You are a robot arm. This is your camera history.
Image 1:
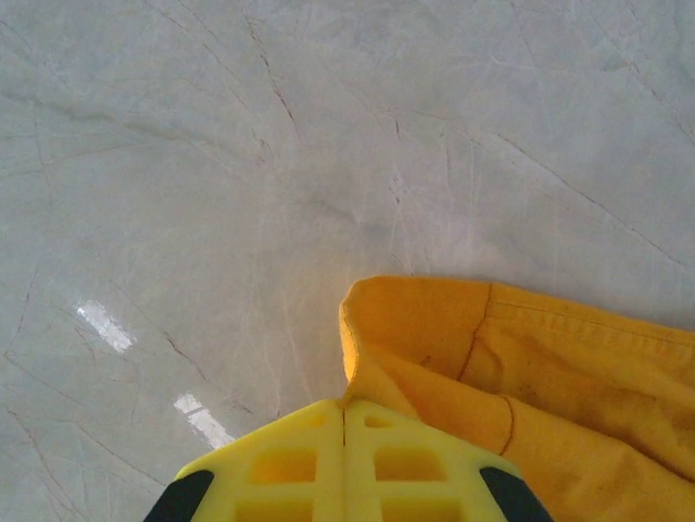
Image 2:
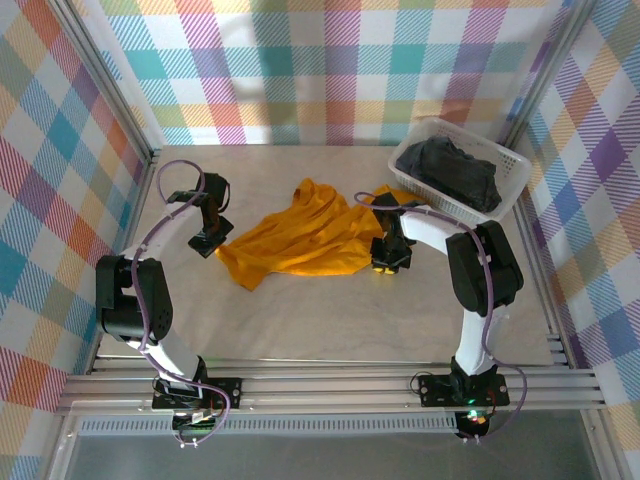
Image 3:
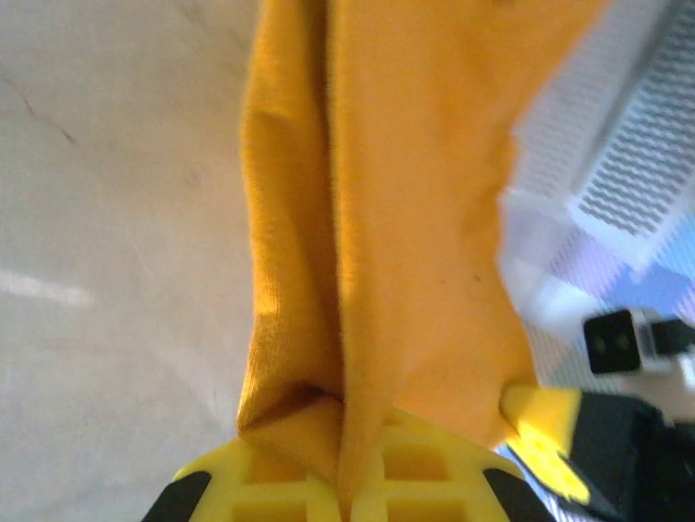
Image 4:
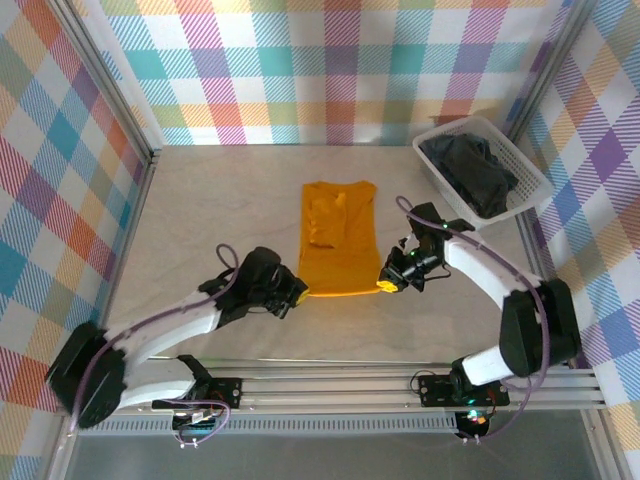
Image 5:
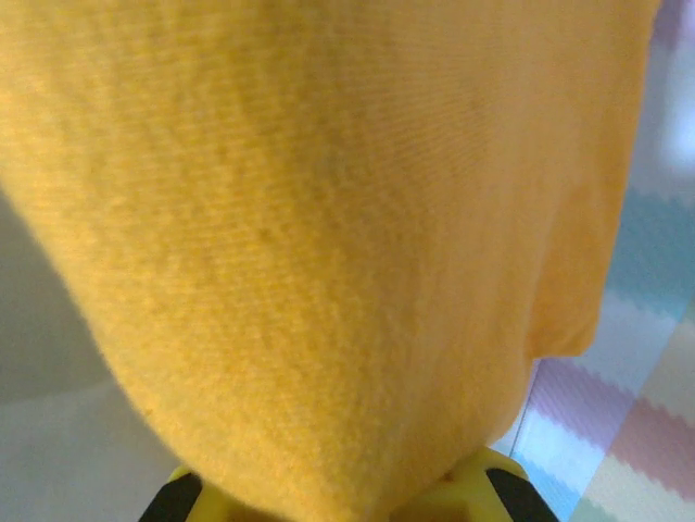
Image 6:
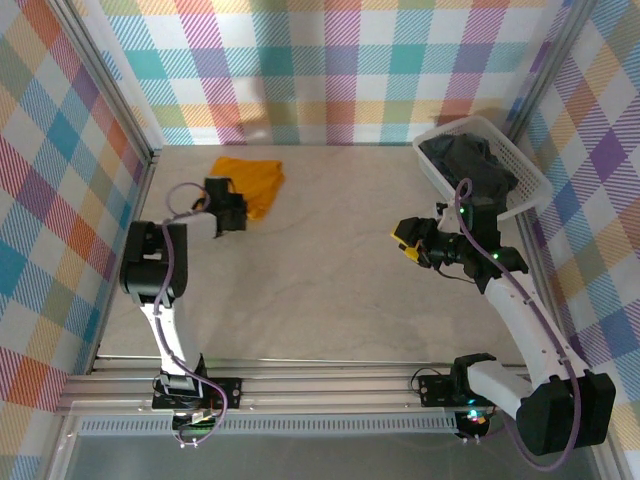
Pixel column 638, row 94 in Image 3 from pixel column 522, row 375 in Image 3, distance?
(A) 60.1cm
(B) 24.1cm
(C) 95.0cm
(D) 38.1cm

(D)

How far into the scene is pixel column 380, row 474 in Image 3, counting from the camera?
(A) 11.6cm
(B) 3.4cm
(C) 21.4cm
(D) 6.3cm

(D)

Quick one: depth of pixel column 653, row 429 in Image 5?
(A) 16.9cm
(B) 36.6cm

(B)

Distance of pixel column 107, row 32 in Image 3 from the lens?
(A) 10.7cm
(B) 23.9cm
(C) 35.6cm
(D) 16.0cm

(A)

